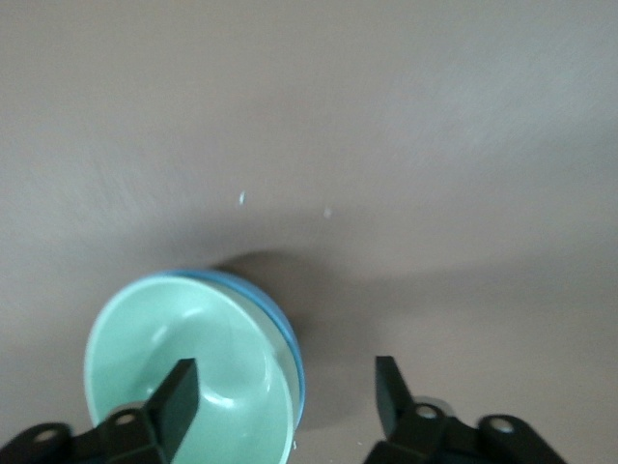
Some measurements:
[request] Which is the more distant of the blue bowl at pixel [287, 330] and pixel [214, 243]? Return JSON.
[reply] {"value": "pixel [214, 243]"}
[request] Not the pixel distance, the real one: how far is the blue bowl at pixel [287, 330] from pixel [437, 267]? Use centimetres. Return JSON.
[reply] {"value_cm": 10.8}
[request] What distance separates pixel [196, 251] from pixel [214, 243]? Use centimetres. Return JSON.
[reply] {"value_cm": 1.5}
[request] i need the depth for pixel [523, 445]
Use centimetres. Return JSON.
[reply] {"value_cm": 9.2}
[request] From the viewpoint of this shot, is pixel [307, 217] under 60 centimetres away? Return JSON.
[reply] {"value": true}
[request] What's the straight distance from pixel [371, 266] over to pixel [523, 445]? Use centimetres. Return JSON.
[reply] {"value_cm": 16.1}
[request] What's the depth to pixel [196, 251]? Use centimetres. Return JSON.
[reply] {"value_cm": 26.1}
